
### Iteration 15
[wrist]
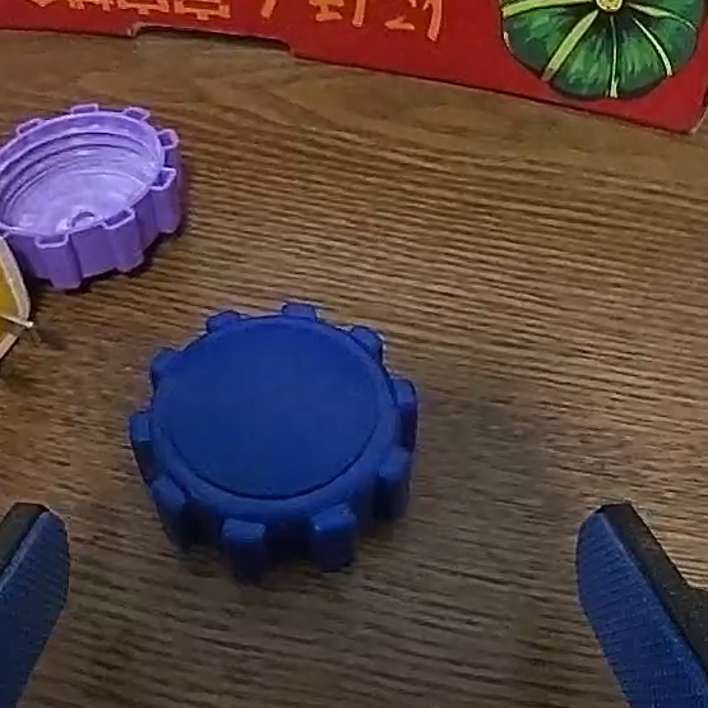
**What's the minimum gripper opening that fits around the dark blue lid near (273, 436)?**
0.052 meters


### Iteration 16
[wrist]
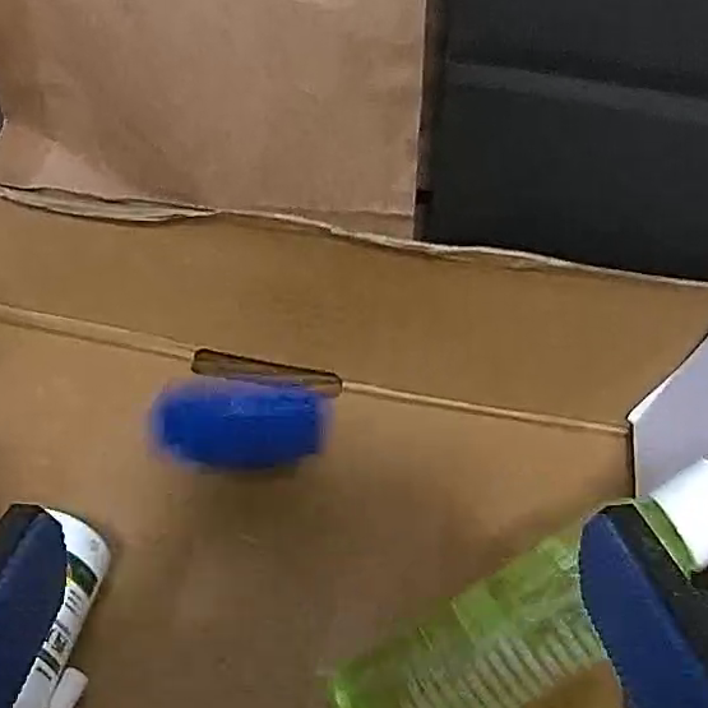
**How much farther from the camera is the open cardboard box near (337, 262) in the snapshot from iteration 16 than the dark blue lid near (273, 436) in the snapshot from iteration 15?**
0.122 meters

